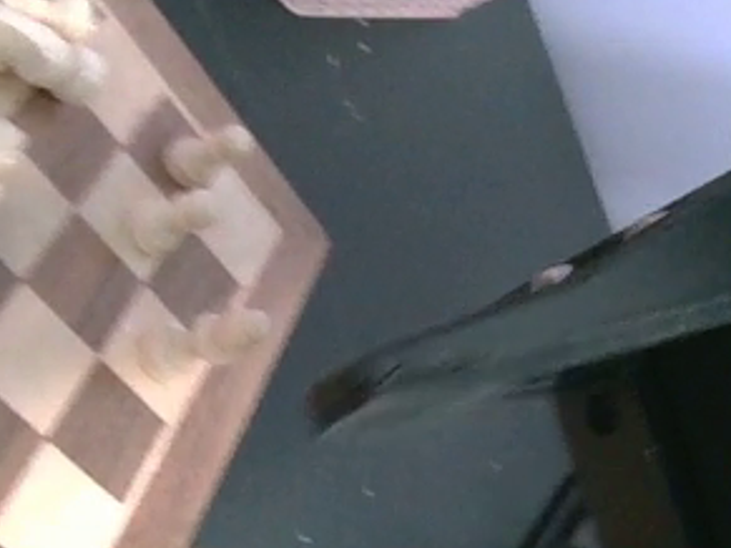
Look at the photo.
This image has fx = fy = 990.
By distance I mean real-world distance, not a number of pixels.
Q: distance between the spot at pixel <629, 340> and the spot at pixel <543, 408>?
Roughly 43.2 centimetres
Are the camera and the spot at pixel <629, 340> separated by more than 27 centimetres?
No
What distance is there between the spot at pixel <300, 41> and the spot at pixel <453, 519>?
Roughly 22.3 centimetres
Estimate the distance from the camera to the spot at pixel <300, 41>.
Roughly 44.7 centimetres
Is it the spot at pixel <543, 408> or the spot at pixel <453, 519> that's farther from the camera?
The spot at pixel <543, 408>
